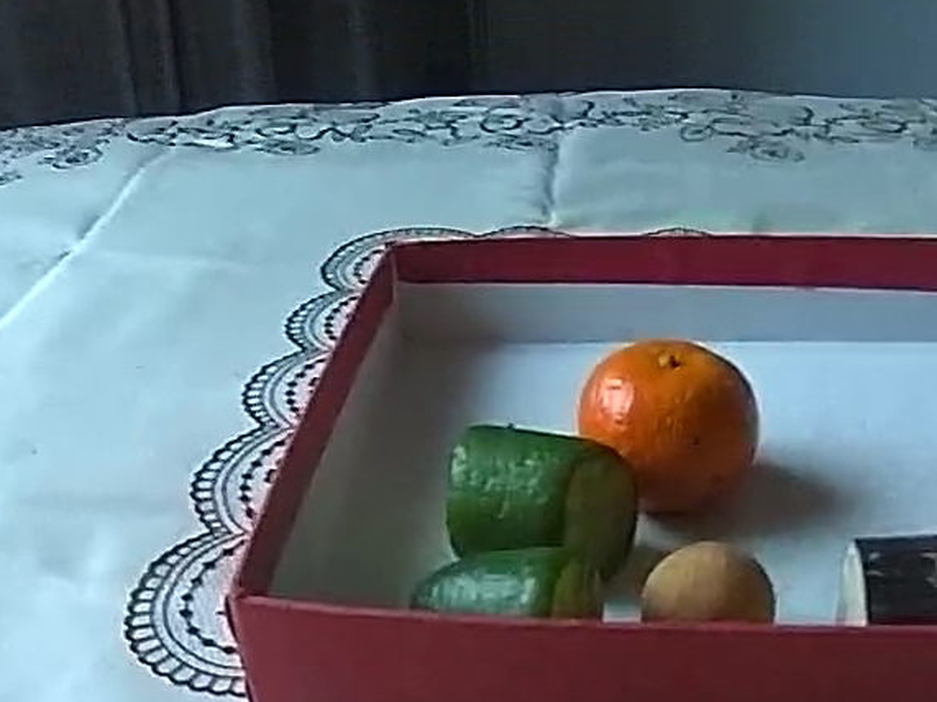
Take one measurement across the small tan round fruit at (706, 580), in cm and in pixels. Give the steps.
True size ≈ 2.6 cm
Endpoints: (645, 580), (770, 582)
Size in the image = √((770 - 645)² + (582 - 580)²) = 125 px
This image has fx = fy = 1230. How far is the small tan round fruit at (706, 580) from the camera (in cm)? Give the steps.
Depth = focal length × true size / size in the image = 1230 × 2.6 / 125 = 25.6 cm
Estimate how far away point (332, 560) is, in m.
0.284
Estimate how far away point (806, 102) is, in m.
0.655
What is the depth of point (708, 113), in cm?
63.8
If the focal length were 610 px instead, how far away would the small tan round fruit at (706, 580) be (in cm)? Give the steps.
Depth = focal length × true size / size in the image = 610 × 2.6 / 125 = 12.7 cm
